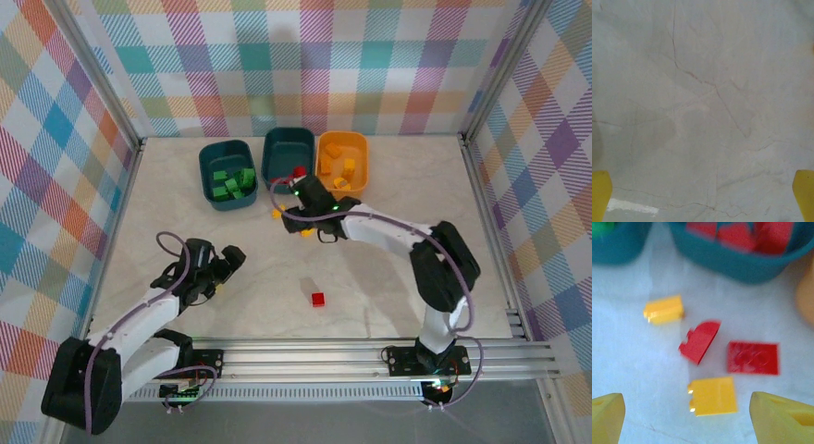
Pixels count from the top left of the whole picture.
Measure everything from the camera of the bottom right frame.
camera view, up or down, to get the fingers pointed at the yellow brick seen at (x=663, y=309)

That's a move up.

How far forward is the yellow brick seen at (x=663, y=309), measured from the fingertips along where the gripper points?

Estimated 11.2 centimetres.

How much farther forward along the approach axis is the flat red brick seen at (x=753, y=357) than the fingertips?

8.1 centimetres in the pointing direction.

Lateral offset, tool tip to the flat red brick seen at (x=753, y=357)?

6.6 centimetres to the right, more or less.

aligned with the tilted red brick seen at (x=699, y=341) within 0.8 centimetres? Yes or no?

no

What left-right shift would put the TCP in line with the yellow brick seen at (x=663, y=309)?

2.3 centimetres to the left, roughly.

